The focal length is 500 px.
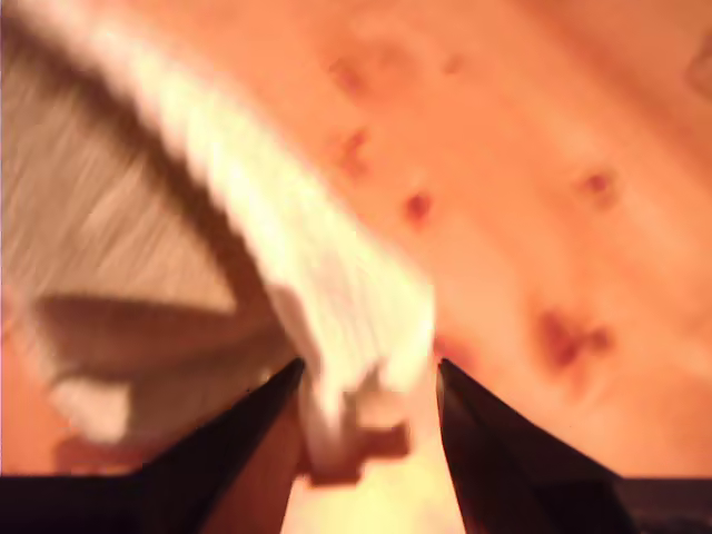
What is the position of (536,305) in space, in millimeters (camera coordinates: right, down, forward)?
(119, 27, 346)

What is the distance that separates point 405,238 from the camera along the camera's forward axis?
0.350 meters

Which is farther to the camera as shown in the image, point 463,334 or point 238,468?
point 463,334

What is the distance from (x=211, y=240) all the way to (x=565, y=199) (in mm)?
258

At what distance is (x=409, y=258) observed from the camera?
34.5 centimetres

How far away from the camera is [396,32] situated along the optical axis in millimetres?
419

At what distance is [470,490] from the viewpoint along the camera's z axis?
10.5cm

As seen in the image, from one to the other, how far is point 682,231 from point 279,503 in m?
0.392

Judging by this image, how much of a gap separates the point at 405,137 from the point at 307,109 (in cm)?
7.6

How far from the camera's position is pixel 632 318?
354 millimetres

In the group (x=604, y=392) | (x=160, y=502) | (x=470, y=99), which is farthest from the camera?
(x=470, y=99)

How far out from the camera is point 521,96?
1.359ft

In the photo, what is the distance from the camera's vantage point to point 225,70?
0.377 m

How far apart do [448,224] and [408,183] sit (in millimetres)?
42

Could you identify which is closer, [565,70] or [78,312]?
[78,312]

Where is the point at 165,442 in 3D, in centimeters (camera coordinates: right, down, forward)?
(-10.3, 9.2, 26.5)

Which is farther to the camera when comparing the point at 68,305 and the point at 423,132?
the point at 423,132

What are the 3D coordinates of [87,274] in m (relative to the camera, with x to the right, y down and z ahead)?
(-0.155, 0.004, 0.287)

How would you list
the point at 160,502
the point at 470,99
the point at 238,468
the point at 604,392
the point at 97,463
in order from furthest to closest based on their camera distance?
the point at 470,99
the point at 604,392
the point at 97,463
the point at 238,468
the point at 160,502

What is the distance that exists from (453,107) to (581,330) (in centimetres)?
19.4

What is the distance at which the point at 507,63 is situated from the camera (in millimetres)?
425

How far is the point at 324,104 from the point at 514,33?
0.188 m

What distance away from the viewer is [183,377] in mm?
276
